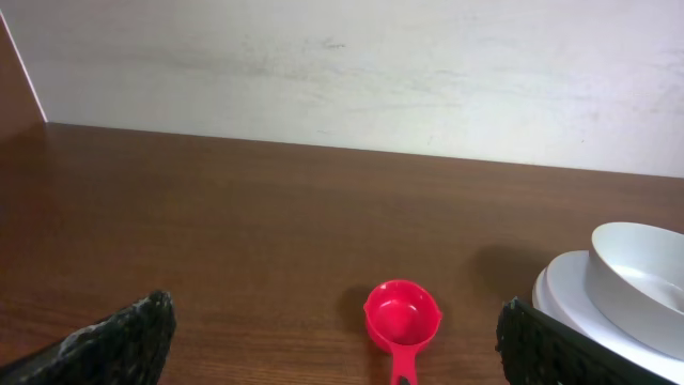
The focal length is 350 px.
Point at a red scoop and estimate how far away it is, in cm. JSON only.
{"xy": [402, 310], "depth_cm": 29.8}
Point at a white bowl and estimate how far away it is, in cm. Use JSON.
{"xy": [635, 267], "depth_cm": 31.4}
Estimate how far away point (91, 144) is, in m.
0.54
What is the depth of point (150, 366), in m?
0.09
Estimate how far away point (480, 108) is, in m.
0.58
